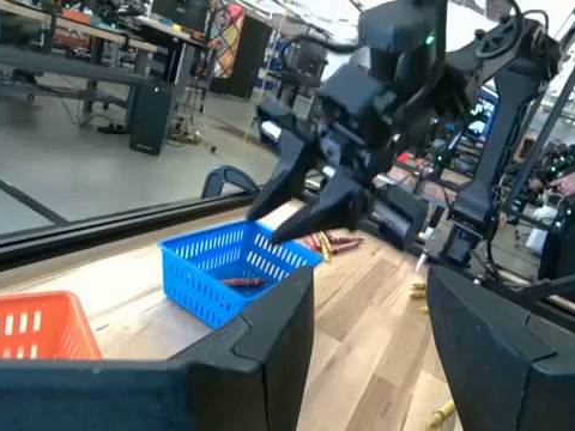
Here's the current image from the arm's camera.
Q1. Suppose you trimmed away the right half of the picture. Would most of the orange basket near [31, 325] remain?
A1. yes

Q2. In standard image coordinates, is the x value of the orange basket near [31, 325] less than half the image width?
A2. yes

